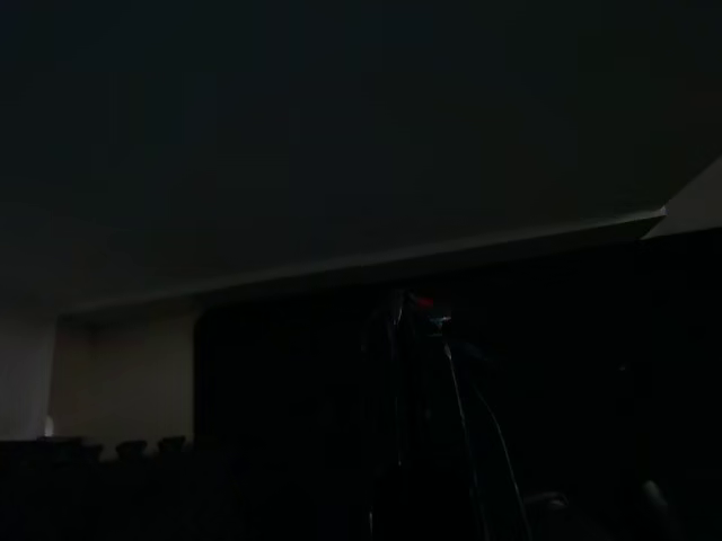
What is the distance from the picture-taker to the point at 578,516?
175 millimetres

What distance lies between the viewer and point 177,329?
83.7 cm

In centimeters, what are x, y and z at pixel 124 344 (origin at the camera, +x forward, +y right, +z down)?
(83.3, -43.9, 13.2)

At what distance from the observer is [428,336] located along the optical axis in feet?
0.296

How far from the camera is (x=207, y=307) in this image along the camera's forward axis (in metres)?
0.820

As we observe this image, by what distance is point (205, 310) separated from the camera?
82.3 cm

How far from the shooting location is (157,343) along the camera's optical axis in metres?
0.831

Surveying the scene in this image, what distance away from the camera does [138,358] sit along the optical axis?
2.700ft

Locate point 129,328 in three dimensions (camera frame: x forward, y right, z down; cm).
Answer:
(84.2, -43.5, 10.4)

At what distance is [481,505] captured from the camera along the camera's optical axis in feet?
0.218

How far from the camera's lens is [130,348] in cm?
83.0
